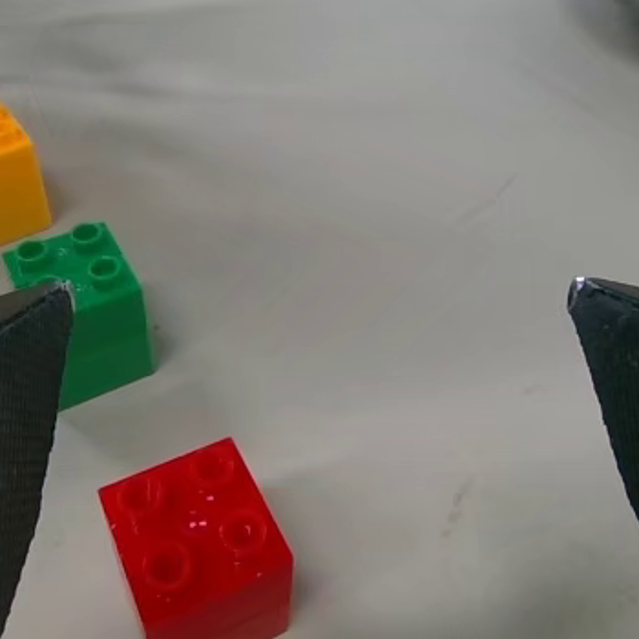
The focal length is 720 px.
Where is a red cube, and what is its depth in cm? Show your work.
Location: (199, 546)
Opposite edges: (127, 583), (281, 532)
Apparent span = √((281 - 127)² + (583 - 532)²) = 162 px
Physical span ≈ 3.0 cm
Depth = focal length × physical span / apparent span = 720 × 3.0 / 162 = 13.3 cm
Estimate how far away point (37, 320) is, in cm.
8.8
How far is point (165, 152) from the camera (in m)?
0.291
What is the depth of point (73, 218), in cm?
26.2
